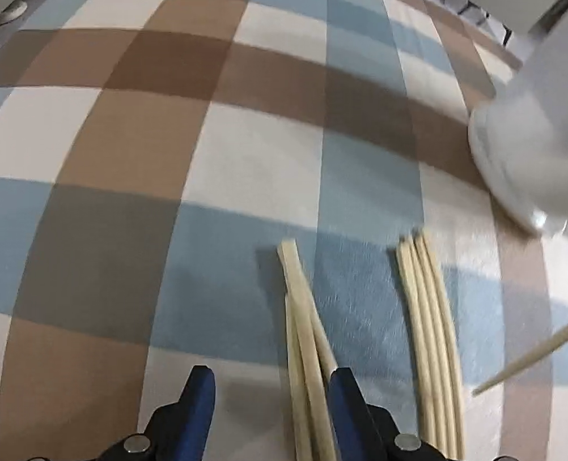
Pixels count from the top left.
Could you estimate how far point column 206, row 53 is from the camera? 19.3 cm.
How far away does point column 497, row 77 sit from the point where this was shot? 31.4 cm.
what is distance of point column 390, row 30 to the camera 27.2 cm.
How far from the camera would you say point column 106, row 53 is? 17.7 cm.
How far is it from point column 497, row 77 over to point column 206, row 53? 31.6 cm.
